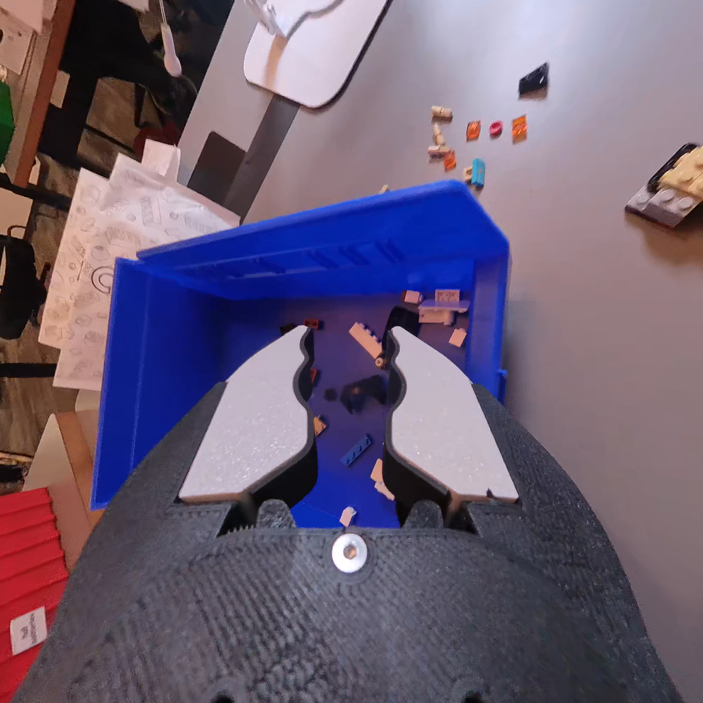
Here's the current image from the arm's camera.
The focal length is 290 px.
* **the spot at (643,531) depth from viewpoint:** 6 inches
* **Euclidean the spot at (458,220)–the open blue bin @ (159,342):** 11 inches
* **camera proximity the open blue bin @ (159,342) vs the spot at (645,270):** the spot at (645,270)
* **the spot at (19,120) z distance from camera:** 41 inches
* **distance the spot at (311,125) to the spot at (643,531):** 15 inches
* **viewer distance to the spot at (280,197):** 12 inches
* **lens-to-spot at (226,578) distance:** 2 inches
